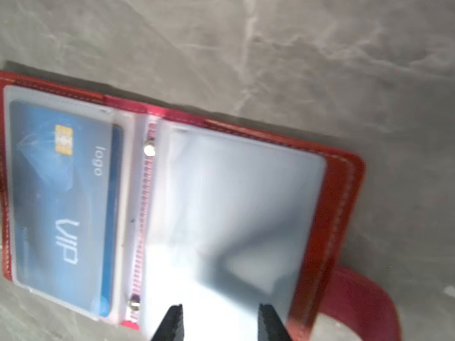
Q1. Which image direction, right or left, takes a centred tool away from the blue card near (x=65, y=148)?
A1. right

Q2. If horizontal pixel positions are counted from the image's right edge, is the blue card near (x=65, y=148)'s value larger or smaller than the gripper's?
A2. larger

